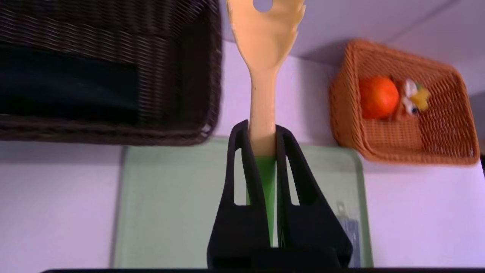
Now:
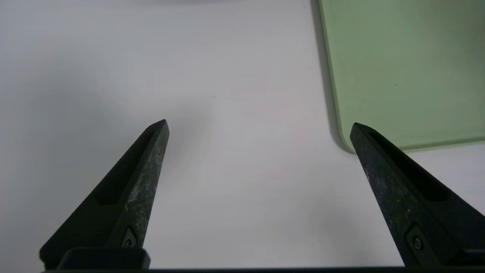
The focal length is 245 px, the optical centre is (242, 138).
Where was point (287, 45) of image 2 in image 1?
[79, 227]
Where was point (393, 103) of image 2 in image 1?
out of view
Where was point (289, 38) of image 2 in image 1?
[85, 219]
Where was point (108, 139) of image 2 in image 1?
out of view
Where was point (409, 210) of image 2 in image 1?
on the gripper
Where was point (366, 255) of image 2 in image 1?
out of view
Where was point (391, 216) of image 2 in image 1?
on the gripper
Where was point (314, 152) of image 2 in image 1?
out of view
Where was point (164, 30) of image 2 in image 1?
out of view
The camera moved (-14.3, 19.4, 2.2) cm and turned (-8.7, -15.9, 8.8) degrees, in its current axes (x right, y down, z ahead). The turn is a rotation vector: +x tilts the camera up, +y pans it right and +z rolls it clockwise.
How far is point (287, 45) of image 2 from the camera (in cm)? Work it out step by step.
In image 1: (79, 227)
Lens distortion: small
Without the rotation = (79, 227) rotated by (8.7, 15.9, -8.8) degrees = (178, 194)
Shift in y = 194 - 45 = 149 px
Pixels from centre = 194 - 138 = 56 px
Depth = (focal length * move down - pixels from centre * move ahead) / shift = (245 * 19.4 - 56 * 2.2) / 149 = (4753 - 123.2) / 149 = 4629.8 / 149 = 31.1 cm
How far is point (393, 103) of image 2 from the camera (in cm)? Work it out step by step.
In image 1: out of view, so can't triangulate
Depth by eye ~ 30.4 cm
